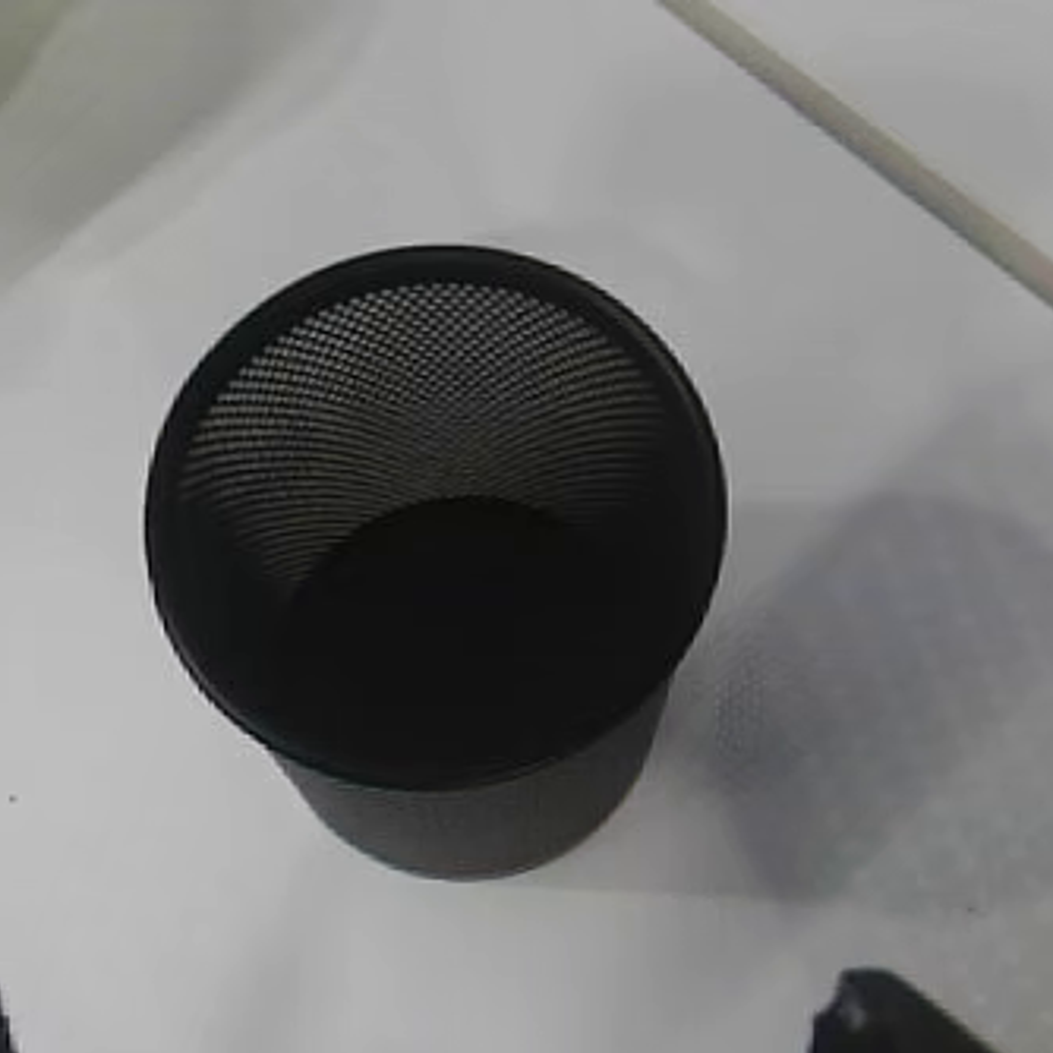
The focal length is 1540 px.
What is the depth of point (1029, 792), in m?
0.305
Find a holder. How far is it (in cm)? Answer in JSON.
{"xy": [442, 553], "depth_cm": 32.0}
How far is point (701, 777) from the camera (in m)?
0.311
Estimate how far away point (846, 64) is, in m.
0.352
